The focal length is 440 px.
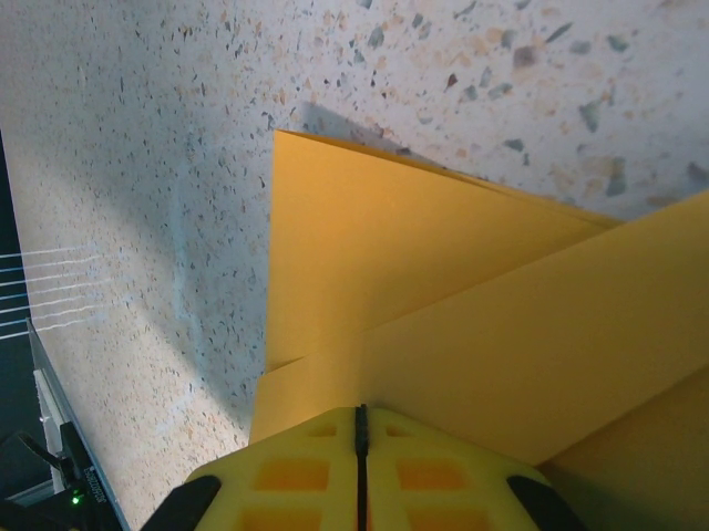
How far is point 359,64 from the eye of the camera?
8.1 centimetres

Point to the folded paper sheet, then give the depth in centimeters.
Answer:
(366, 266), 8.3 centimeters

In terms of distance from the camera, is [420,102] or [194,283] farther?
[194,283]

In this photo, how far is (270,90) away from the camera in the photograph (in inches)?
4.03

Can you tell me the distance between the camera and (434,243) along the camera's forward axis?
7.1 cm

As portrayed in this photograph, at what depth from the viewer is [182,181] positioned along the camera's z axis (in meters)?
0.15

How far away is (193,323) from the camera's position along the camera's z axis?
16.1 cm

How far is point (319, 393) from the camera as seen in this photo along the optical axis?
10.2cm

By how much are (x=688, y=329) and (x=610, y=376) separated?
0.01 m

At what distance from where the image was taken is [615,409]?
0.182 ft

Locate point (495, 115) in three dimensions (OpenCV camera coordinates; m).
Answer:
(0.021, -0.023, 0.064)

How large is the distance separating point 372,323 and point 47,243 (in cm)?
38.7

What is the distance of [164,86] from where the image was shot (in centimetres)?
14.5

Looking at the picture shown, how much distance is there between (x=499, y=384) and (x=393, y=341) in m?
0.02

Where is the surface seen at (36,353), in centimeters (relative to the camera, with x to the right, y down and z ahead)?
(-41.6, 10.9, 55.8)

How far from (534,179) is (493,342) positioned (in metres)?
0.03

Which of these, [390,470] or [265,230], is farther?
[265,230]

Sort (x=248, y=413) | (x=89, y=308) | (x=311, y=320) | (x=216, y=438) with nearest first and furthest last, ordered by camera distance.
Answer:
(x=311, y=320) < (x=248, y=413) < (x=216, y=438) < (x=89, y=308)
